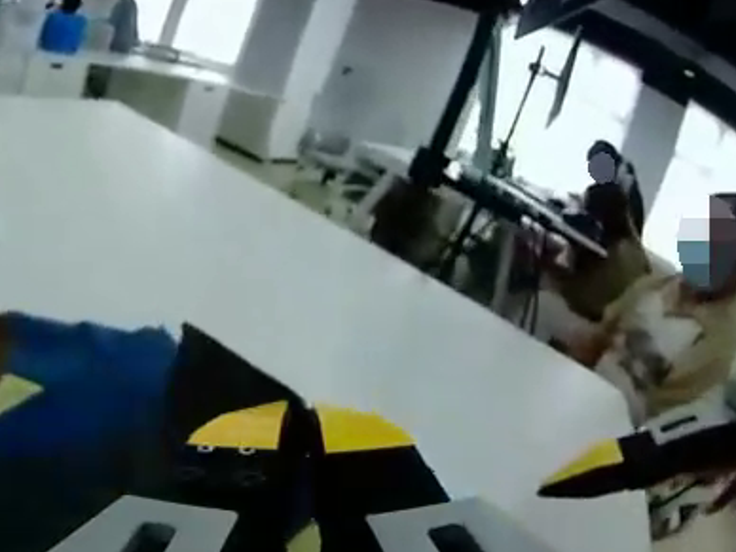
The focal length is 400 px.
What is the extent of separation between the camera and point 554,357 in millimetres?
473

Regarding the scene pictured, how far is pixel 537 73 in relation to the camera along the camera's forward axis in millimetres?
1420

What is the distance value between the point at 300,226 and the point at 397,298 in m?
0.17

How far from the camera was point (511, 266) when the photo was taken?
1818mm

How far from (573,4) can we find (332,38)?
394.8cm

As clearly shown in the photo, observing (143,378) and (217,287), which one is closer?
(143,378)

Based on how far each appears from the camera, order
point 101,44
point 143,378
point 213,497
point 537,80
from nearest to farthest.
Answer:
point 213,497 < point 143,378 < point 537,80 < point 101,44

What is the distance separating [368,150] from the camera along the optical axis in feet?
6.65

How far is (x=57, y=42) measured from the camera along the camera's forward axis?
1441 mm

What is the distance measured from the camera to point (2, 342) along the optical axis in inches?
5.83

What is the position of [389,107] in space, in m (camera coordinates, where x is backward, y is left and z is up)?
(-4.328, -0.296, 1.909)

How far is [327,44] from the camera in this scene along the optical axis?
12.406 ft

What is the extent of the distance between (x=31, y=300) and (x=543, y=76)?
1766 mm

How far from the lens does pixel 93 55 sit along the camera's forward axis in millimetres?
1867

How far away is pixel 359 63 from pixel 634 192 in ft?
11.83

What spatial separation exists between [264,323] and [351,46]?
4921mm

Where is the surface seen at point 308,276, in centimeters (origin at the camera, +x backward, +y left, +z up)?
(-40.6, 6.0, 0.0)

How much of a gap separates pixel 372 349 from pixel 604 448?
0.670 ft

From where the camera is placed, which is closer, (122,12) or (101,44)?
(101,44)

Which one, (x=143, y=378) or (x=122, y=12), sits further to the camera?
(x=122, y=12)

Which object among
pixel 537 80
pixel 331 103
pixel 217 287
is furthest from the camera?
pixel 331 103

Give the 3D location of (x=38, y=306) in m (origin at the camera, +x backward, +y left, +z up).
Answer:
(-0.194, 0.207, -0.026)

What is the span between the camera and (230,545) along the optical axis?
2.06 inches
